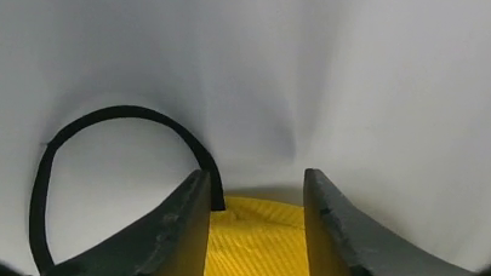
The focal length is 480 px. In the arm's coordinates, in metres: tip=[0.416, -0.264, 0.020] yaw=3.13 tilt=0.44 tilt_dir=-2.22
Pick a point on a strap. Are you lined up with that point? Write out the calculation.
Strap: pixel (36, 214)
Spot straight below the gripper: (249, 165)
Offset right in the picture ≈ -0.067 m
Offset up in the picture ≈ -0.006 m
Picture right, in the arm's axes = (cos(yaw), sin(yaw)) = (cos(3.13), sin(3.13)) = (-1.000, 0.012)
Picture up, in the arm's axes = (-sin(yaw), cos(yaw)) = (-0.012, -1.000)
Move = offset right × picture right + offset up × picture up = -0.067 × (-1.000, 0.012) + (-0.006) × (-0.012, -1.000) = (0.067, 0.005) m
Goal = tip + move = (0.416, -0.264) + (0.067, 0.005) = (0.483, -0.259) m
Length of the move = √(0.067² + 0.005²) = 0.067 m
Lined up (within 0.02 m)? 0.067 ≥ 0.02, so no
